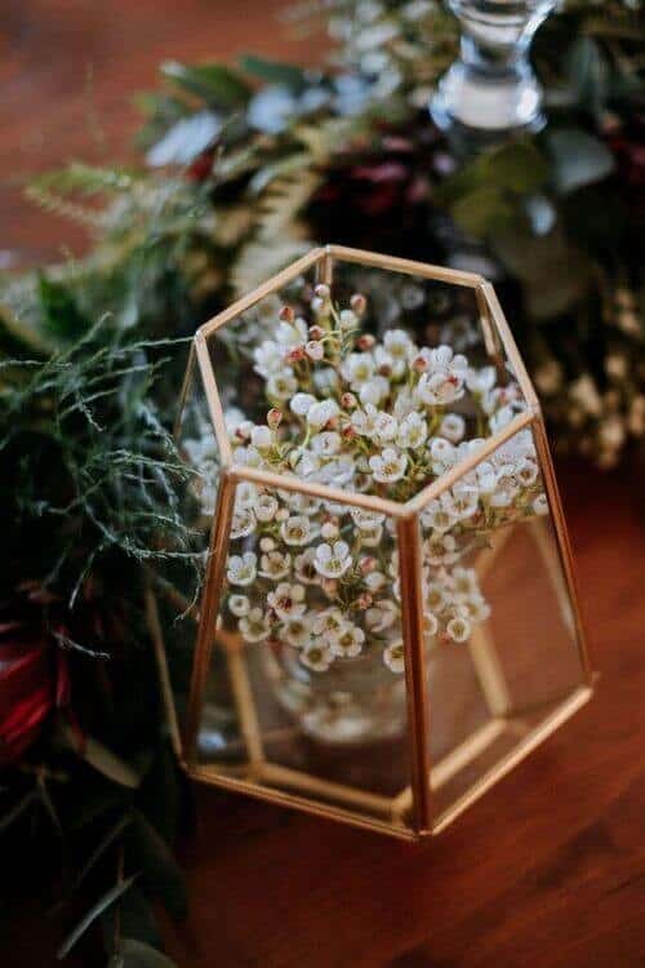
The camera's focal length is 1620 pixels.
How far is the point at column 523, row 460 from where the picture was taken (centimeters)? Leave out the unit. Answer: 42.7
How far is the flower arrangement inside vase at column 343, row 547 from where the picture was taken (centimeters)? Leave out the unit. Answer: 42.4
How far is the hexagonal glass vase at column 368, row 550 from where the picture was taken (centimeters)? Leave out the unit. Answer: 46.3
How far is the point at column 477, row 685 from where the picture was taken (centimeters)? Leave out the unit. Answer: 51.9
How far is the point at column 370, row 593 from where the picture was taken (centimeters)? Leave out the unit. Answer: 44.0
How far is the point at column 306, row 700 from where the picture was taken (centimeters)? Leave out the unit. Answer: 50.6
